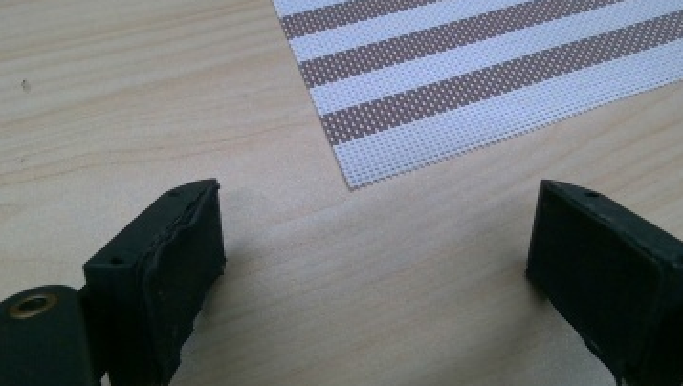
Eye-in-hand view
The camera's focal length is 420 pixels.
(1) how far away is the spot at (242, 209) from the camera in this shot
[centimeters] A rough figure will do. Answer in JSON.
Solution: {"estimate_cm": 11}
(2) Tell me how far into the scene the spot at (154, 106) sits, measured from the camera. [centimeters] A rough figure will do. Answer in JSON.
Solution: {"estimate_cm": 13}
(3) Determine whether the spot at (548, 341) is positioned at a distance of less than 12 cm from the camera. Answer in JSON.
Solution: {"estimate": true}
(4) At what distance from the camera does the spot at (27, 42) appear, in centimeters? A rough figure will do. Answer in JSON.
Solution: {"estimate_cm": 14}
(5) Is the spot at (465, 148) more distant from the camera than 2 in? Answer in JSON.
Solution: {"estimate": true}
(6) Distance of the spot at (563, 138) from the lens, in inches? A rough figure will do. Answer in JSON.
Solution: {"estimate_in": 5}
